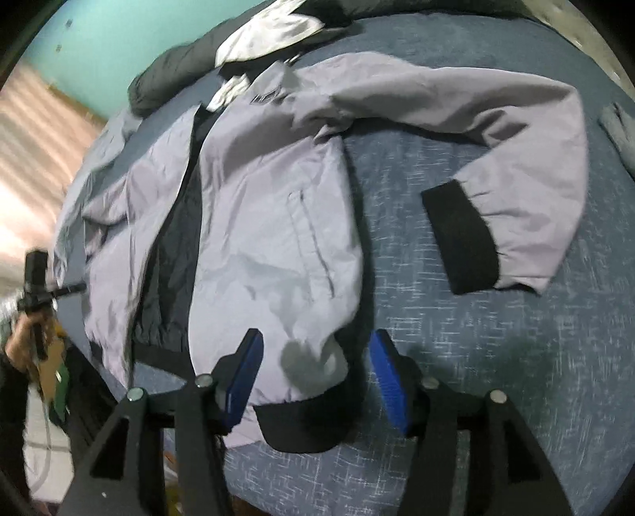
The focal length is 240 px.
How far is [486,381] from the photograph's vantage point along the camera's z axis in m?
0.122

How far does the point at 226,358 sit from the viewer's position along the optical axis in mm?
89

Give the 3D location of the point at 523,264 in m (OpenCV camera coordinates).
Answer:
(0.136, -0.005, 0.116)

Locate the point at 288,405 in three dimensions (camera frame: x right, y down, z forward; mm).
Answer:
(-17, 85, 138)

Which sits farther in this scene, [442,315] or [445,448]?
[442,315]

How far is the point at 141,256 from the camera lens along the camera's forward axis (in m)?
0.301

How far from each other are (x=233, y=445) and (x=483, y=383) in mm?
218

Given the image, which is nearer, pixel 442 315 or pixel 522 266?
pixel 522 266

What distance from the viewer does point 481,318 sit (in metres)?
0.141

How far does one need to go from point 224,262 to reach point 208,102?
2.003 feet

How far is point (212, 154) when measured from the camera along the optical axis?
29.5 centimetres

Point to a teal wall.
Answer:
[99, 43]

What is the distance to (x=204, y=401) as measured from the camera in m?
0.064

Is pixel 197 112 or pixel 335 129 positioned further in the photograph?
pixel 197 112

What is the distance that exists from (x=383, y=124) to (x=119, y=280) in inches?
17.52

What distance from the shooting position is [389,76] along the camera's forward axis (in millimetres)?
170

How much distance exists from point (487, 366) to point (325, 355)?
114 mm

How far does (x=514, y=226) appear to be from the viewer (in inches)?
4.72
